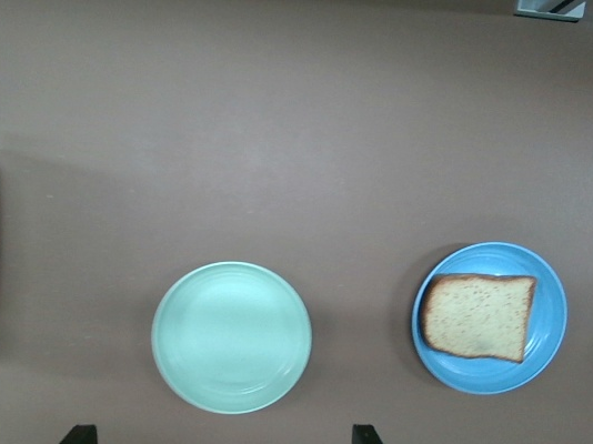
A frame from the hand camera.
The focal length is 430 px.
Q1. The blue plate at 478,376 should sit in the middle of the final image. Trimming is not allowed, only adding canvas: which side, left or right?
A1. right

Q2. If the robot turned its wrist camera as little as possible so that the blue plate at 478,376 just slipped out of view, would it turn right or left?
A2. left

